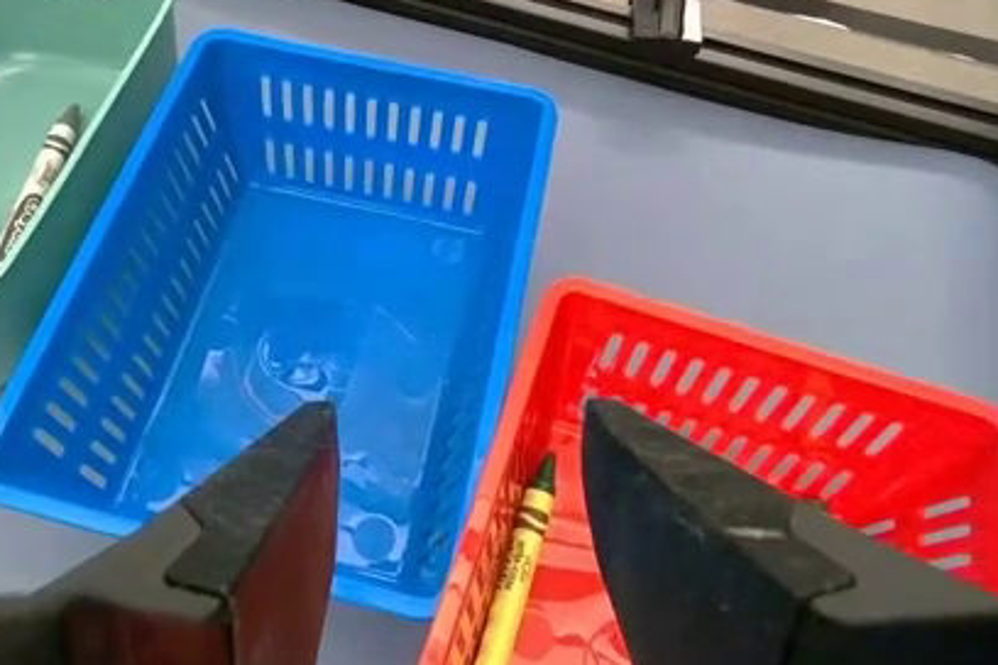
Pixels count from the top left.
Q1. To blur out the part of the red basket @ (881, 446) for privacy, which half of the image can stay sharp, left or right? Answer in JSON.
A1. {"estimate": "left"}

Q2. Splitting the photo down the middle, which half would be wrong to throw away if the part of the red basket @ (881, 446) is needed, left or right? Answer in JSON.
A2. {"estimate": "right"}

